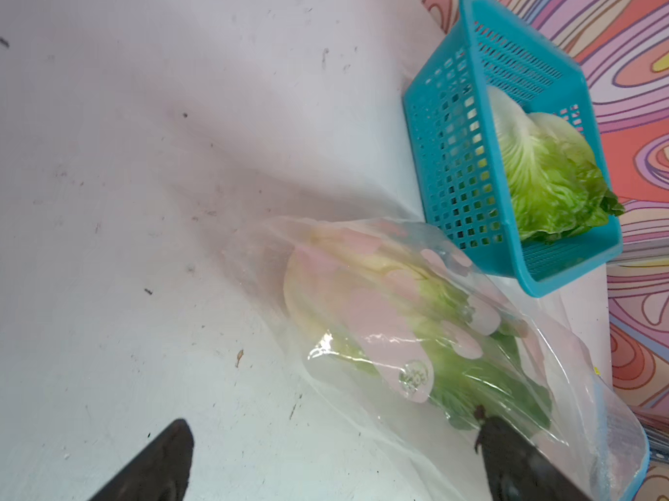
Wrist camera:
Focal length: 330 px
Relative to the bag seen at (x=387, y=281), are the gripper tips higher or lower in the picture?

lower

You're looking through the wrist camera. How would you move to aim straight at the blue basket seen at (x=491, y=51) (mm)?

right by 175, up by 111

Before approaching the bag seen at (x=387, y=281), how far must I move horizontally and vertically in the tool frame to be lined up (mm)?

right by 34, down by 23

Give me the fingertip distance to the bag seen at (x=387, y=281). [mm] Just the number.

127

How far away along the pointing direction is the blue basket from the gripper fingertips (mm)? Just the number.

361

